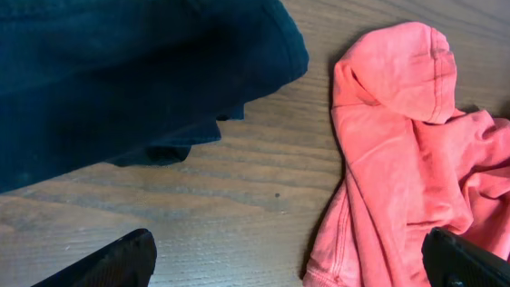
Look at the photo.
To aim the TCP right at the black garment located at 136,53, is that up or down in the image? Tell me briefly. I'd say up.
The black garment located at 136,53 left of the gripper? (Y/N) Y
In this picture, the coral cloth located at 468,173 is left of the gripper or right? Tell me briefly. Confirmed: right.
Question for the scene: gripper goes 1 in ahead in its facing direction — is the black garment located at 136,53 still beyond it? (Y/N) Y
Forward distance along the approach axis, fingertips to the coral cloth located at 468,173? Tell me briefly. Roughly 7.8 in ahead of the tips.
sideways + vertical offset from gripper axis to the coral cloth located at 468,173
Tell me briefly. Go 7.6 in right and 4.0 in down.
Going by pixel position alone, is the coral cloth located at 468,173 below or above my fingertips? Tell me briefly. In the photo, the coral cloth located at 468,173 is above the fingertips.
